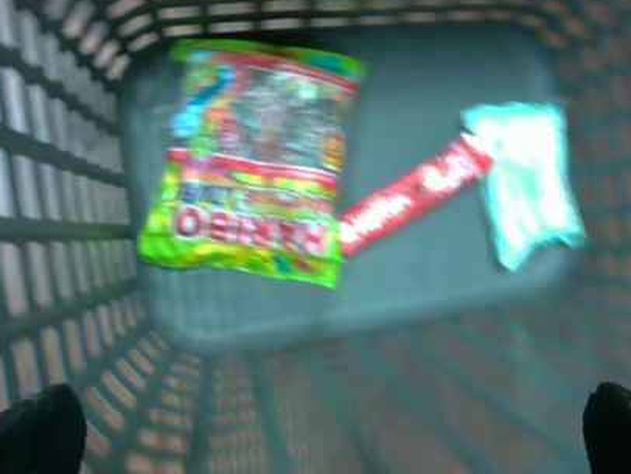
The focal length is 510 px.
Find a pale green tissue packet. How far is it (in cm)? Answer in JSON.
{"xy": [533, 215], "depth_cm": 40.8}
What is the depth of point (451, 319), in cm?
38.4
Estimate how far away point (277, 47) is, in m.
0.35
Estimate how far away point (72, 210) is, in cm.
25.0
